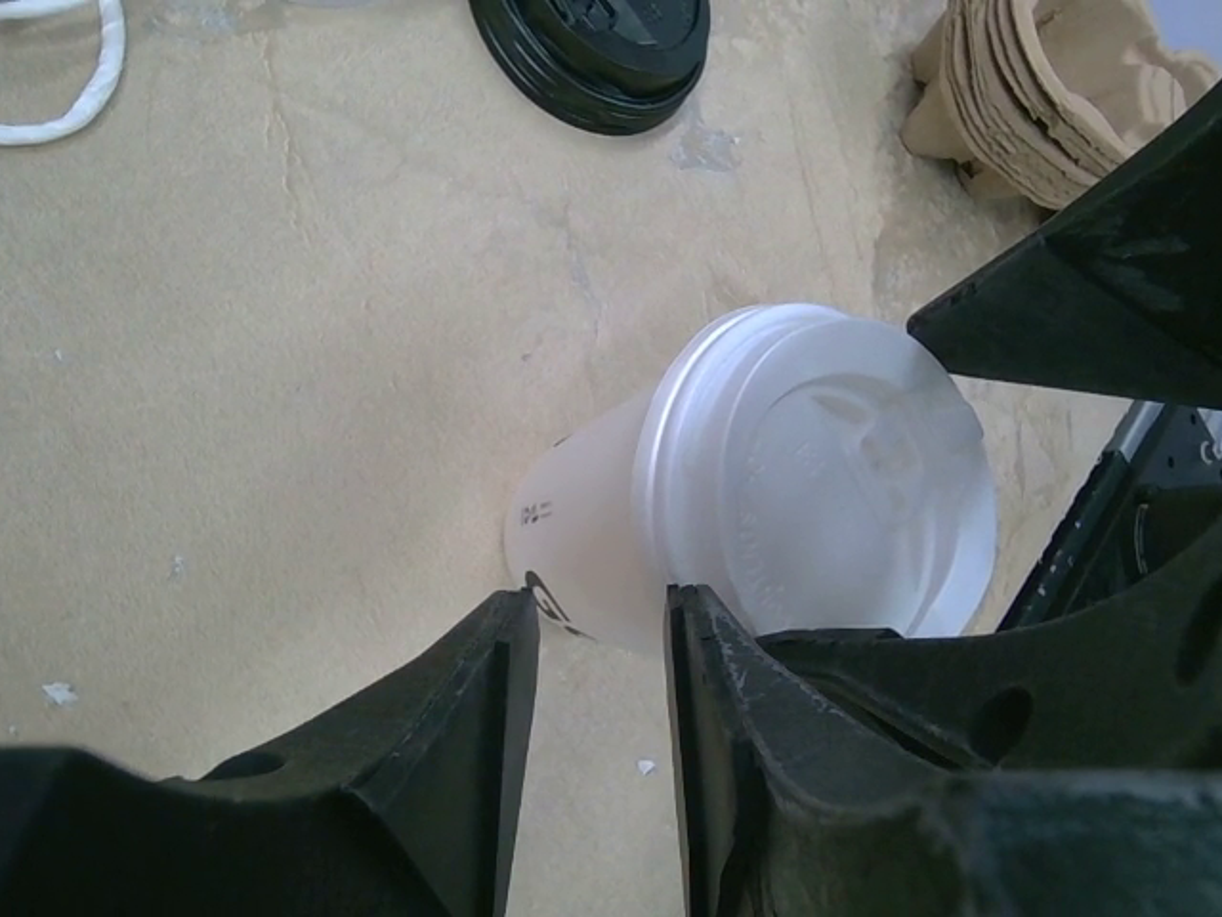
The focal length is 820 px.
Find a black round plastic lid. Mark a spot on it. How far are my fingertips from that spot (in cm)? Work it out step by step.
Where the fingertips would meet: at (603, 605), depth ≈ 14.8 cm
Black round plastic lid: at (602, 58), depth ≈ 26.6 cm
Forward = object depth - fingertip depth = 26.6 - 14.8 = 11.8 cm
Right of the fingertips ≈ -0.7 cm
Down from the fingertips ≈ -15.8 cm
Distance = √(forward² + right² + down²) = √(11.8² + (-0.7)² + (-15.8)²) = 19.7 cm
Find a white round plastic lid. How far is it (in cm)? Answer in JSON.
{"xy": [827, 511], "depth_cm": 16.3}
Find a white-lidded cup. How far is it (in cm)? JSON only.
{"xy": [778, 482], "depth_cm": 15.7}
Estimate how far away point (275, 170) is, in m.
0.233
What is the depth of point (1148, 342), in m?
0.154
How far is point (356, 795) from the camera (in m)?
0.059
